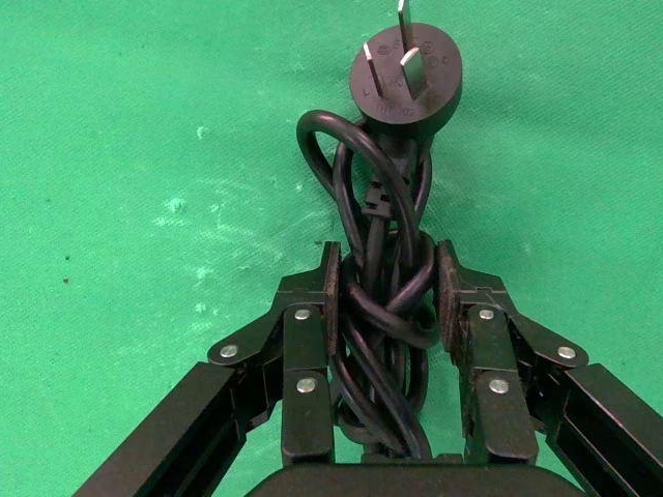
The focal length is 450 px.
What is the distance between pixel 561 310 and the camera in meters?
0.177

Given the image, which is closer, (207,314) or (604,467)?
(604,467)

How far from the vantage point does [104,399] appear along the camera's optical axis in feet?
0.651

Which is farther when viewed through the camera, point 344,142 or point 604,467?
point 344,142

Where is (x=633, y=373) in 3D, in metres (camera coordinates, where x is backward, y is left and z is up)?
(-0.178, -0.126, -0.052)

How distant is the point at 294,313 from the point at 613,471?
0.082 meters

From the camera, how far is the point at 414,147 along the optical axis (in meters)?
0.145

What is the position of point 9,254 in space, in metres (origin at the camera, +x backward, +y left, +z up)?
(-0.193, 0.132, -0.002)

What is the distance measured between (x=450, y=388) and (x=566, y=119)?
11.7 centimetres

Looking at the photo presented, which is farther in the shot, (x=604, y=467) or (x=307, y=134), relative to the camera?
(x=307, y=134)

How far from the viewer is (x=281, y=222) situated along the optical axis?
7.18 inches

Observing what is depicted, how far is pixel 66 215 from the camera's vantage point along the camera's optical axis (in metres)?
0.189

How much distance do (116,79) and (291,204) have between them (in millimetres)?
83

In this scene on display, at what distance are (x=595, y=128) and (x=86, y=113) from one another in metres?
0.199

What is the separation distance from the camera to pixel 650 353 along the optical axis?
17.6 cm

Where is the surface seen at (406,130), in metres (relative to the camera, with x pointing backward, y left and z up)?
(-0.139, -0.023, 0.036)

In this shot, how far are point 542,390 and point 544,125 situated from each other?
0.351 feet

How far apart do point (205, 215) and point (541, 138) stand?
0.136 m

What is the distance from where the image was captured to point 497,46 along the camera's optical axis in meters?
0.167

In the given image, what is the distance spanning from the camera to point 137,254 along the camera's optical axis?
189mm

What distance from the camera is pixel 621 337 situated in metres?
0.177
